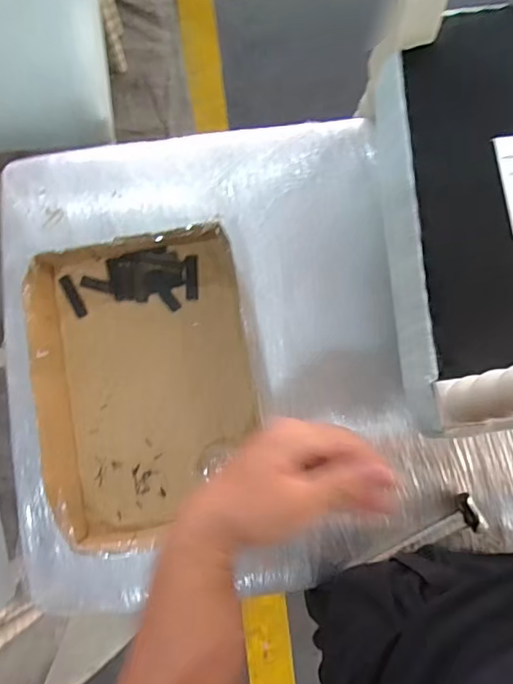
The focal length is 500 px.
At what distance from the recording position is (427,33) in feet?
1.780

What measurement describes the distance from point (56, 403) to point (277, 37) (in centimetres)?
148.0

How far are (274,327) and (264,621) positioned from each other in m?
0.986

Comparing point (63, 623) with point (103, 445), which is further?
point (63, 623)

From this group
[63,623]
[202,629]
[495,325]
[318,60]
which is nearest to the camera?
[202,629]

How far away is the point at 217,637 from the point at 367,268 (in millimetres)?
453

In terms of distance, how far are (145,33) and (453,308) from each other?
4.555 feet

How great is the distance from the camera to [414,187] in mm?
531

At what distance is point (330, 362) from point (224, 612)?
351 millimetres

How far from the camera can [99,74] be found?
37.77 inches

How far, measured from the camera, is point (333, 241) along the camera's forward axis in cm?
65.0

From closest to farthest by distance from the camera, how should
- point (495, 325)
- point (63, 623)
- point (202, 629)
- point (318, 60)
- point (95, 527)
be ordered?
point (202, 629) → point (495, 325) → point (95, 527) → point (63, 623) → point (318, 60)

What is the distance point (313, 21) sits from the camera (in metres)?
1.564

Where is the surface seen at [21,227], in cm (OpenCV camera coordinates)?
(-30.3, -14.8, 64.0)

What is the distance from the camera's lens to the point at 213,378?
61.7cm

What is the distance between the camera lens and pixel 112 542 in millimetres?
610

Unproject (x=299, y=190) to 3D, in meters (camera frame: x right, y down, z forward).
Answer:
(0.058, -0.202, 0.664)

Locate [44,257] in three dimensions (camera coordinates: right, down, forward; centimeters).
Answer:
(-24.7, -9.8, 57.8)

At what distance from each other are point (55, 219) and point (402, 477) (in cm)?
54.9

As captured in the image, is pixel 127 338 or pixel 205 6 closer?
pixel 127 338

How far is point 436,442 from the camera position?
62.3cm

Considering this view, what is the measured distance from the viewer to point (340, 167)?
67.0 centimetres
